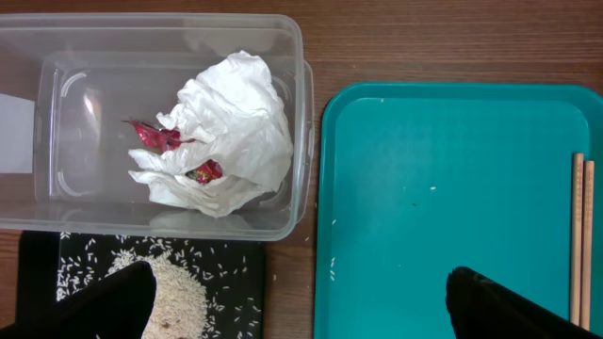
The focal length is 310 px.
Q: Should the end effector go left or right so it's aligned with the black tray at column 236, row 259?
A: Left.
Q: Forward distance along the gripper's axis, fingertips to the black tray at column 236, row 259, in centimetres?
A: 19.6 cm.
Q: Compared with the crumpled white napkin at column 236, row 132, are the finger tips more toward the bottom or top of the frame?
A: Bottom.
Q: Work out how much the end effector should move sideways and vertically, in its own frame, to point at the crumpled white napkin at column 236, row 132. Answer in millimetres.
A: Left by 69 mm, down by 32 mm.
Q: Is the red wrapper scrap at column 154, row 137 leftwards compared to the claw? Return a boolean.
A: True
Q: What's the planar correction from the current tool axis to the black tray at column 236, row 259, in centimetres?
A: Left by 7.5 cm, down by 17.1 cm.
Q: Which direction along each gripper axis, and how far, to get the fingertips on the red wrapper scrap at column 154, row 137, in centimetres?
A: Left by 15.2 cm, down by 3.5 cm, forward by 22.8 cm.
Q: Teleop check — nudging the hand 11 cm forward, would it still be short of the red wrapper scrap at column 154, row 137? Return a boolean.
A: True
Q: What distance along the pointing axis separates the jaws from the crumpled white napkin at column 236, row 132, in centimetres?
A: 23.4 cm.
